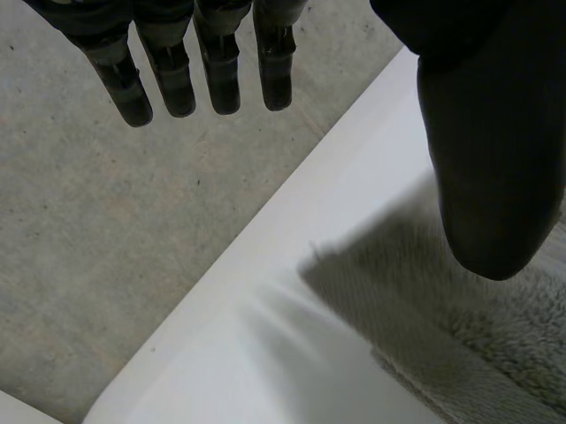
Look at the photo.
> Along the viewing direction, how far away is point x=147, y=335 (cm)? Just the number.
50.0
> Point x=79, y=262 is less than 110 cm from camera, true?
Yes.
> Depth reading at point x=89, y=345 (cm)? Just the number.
47.4
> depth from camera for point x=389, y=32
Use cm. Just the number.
65.1
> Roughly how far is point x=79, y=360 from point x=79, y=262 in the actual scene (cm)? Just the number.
13.5
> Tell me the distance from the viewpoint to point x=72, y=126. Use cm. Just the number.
45.2
